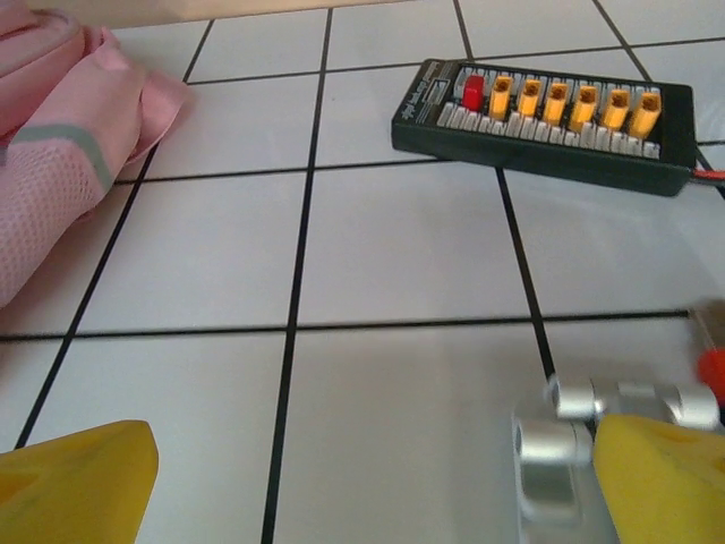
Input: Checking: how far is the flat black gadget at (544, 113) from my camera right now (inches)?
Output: 8.9 in, roughly.
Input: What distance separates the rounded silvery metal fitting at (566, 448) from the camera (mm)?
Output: Around 132 mm.
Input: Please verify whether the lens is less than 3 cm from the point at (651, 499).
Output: Nope.
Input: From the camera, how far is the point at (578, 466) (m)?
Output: Its depth is about 0.132 m.
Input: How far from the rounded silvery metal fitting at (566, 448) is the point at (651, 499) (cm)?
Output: Best guess: 6.0 cm.
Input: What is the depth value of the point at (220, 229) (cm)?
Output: 22.5 cm, roughly.
